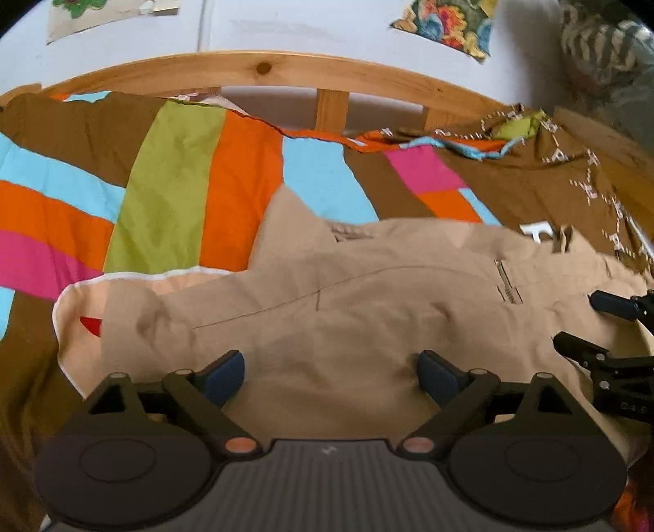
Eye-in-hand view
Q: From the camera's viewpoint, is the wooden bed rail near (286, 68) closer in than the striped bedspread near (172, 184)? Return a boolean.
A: false
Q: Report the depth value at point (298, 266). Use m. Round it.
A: ~0.16 meters
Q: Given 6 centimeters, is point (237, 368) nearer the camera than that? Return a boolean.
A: false
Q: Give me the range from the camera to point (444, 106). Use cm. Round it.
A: ~43 centimeters
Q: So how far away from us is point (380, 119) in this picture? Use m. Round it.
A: ~0.44 meters
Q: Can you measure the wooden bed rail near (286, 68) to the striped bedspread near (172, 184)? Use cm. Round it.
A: ~25 centimeters
